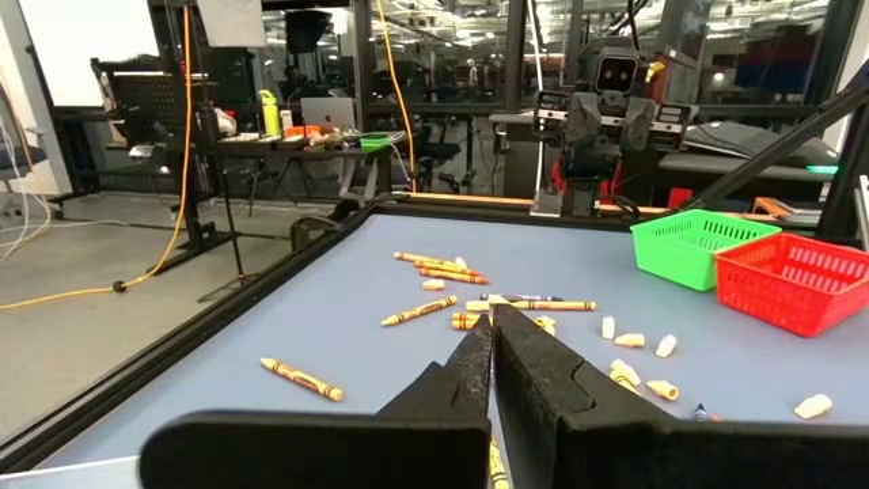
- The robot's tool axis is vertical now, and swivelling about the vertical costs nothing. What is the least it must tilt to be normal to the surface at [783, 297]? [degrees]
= 78
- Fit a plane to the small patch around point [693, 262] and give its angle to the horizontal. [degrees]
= 78
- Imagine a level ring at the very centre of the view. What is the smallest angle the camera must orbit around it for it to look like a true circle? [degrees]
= 69
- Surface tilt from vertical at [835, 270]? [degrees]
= 10
